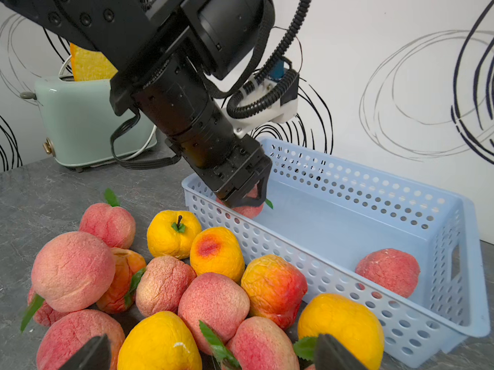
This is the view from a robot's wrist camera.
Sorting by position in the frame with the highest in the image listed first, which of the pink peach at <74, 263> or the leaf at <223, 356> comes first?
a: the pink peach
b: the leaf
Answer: a
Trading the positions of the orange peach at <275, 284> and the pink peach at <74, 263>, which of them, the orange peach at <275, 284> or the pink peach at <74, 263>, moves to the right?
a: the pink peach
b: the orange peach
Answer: a
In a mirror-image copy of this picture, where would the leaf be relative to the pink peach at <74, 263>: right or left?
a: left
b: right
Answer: a
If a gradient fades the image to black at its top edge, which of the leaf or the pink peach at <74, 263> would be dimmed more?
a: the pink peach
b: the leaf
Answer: a
